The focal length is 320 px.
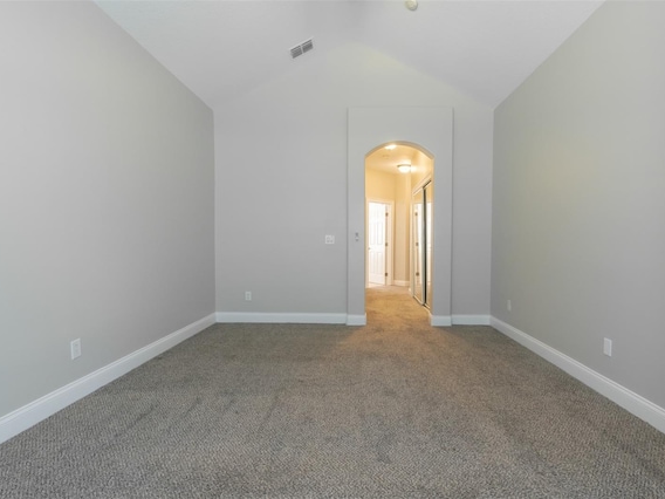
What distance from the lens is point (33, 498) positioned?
1271 mm

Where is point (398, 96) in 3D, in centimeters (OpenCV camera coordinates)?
(81, -184, 378)

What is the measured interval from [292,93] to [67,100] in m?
2.43

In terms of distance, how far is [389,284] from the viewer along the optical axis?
7.87 meters

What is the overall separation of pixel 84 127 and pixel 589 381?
379cm

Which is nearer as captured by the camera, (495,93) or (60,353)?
(60,353)

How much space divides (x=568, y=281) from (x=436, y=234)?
1577 millimetres

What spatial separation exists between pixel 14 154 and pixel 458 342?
355cm

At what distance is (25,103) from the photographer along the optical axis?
69.5 inches

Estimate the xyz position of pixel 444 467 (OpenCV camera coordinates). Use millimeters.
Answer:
(493, 957, 1363)

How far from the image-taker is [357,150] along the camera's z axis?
149 inches

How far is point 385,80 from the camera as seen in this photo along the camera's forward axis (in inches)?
150

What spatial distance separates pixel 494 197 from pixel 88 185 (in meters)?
3.82

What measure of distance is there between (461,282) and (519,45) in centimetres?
244

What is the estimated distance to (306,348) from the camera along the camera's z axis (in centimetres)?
301

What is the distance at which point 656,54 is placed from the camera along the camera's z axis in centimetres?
163

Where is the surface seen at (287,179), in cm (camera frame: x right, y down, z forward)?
(-55, -86, 394)

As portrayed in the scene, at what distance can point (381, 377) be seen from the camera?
7.66 feet

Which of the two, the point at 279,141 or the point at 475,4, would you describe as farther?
the point at 279,141

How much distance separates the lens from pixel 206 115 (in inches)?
149

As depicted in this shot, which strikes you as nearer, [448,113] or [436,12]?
[436,12]

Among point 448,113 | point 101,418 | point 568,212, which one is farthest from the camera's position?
point 448,113

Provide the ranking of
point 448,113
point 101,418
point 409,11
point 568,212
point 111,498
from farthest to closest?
1. point 448,113
2. point 409,11
3. point 568,212
4. point 101,418
5. point 111,498
